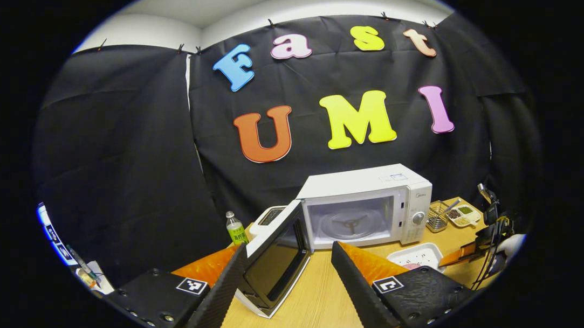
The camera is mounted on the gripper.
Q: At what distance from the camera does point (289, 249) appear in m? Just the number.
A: 0.395
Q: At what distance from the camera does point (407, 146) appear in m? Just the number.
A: 0.684
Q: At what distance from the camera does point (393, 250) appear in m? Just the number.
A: 0.406
